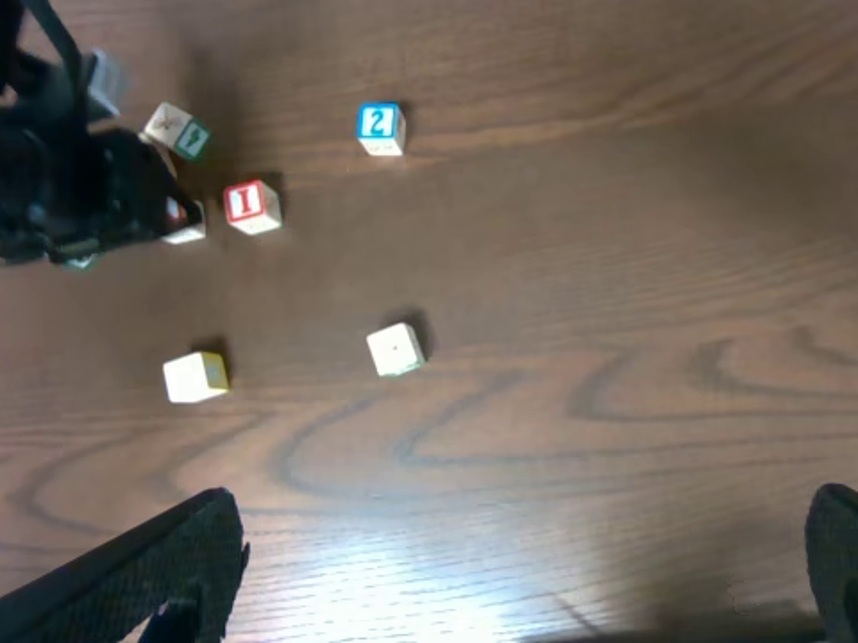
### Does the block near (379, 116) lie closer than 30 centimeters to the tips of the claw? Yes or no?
no

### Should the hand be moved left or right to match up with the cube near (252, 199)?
left

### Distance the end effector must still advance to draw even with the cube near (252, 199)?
37.2 centimeters

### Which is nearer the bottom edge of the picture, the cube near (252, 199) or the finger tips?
the finger tips

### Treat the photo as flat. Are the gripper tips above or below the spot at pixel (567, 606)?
above

